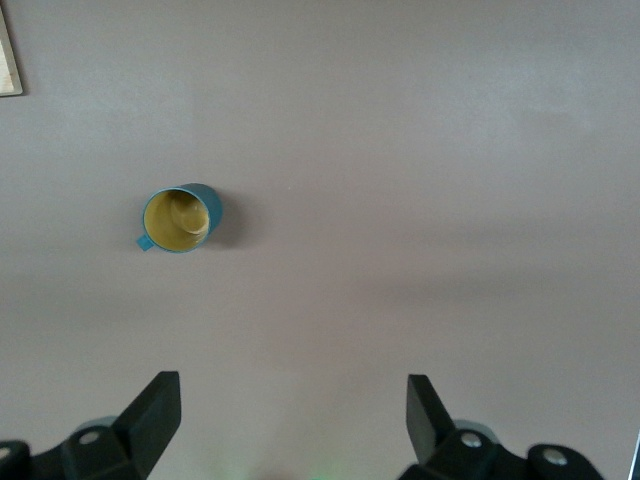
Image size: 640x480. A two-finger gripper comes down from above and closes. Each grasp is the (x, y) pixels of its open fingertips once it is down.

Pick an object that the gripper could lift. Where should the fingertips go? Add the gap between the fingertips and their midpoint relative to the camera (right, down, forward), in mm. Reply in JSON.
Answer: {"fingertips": [[196, 230], [208, 247]], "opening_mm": 28, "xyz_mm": [-165, -3, 534]}

